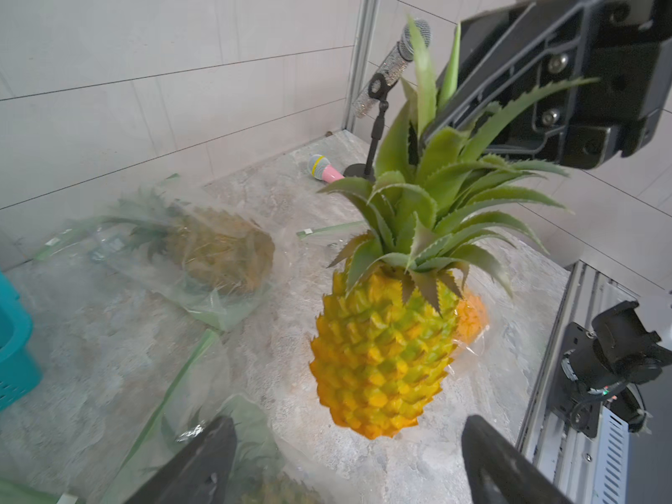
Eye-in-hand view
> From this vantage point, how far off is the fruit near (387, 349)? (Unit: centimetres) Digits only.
16.1
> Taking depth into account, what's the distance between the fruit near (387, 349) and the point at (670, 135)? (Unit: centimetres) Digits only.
67.6
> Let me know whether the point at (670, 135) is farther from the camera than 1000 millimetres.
no
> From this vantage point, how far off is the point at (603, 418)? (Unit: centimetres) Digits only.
40.6
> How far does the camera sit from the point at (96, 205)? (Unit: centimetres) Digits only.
50.6
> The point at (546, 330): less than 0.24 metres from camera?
no
